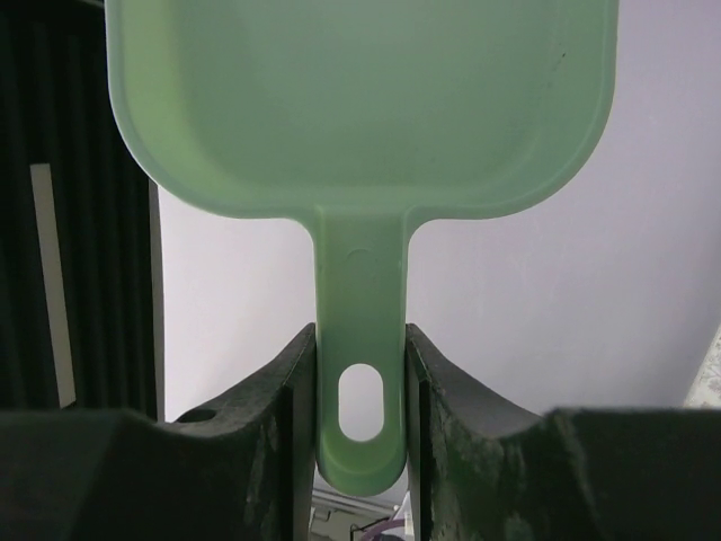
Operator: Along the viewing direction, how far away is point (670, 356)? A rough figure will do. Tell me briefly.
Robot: Point (670, 356) is at a depth of 70 cm.
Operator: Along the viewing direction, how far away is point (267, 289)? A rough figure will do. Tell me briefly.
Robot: Point (267, 289) is at a depth of 81 cm.
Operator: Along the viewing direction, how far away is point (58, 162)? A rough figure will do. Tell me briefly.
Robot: Point (58, 162) is at a depth of 185 cm.
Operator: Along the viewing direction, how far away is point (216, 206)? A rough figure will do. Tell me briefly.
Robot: Point (216, 206) is at a depth of 13 cm.
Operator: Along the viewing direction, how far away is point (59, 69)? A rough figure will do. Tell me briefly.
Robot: Point (59, 69) is at a depth of 180 cm.
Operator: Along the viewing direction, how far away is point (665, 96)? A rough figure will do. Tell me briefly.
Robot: Point (665, 96) is at a depth of 58 cm.
